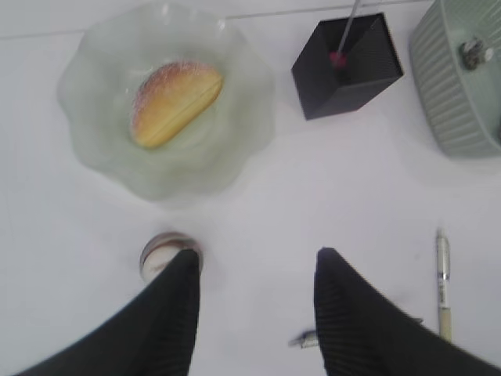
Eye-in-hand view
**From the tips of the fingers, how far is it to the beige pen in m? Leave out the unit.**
0.416

